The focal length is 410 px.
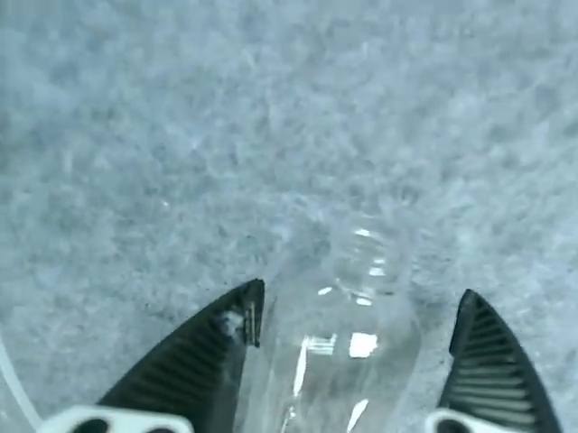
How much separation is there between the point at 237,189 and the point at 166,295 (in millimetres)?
43

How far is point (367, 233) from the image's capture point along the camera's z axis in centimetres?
11.8

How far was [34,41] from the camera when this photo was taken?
3.92 inches

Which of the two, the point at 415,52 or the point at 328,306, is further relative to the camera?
the point at 328,306

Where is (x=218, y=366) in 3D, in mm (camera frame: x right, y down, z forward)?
(-18, 34, 93)

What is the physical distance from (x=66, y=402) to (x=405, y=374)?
0.397ft

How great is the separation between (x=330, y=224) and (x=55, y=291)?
89 mm

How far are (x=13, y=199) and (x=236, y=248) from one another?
0.07 m

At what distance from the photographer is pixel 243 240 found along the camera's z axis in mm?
120

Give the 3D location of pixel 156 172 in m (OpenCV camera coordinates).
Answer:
(-0.039, -0.012, 0.112)

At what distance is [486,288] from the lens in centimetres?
12.4

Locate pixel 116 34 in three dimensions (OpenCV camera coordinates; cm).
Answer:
(-4.4, -4.4, 9.9)

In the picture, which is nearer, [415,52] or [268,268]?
[415,52]

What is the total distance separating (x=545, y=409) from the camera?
7.5 cm

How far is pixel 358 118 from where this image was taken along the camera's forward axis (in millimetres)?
105

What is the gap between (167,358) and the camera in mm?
89

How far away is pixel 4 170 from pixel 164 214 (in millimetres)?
45

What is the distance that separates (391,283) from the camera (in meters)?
0.12

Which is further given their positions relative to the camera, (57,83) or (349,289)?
(349,289)

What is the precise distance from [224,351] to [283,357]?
0.121ft

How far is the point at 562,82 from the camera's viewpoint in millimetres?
101
